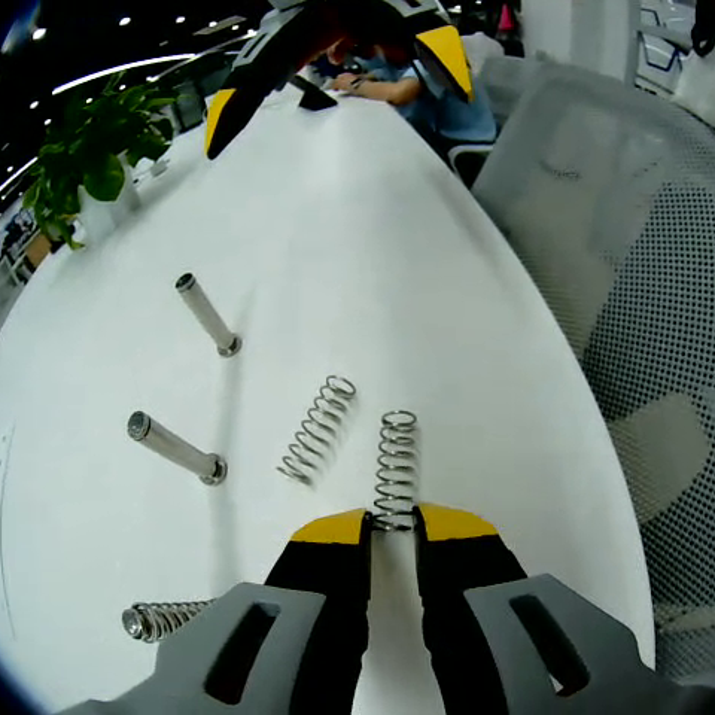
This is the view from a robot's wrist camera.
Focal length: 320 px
To drag a cursor across this photo from the spring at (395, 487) to the bare metal pin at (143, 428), which way would you move the mouse, right or left?

left

If a box is put right beside the spring on its left-hand side in the picture, is it horizontally closer to the bare metal pin than the spring is?

yes

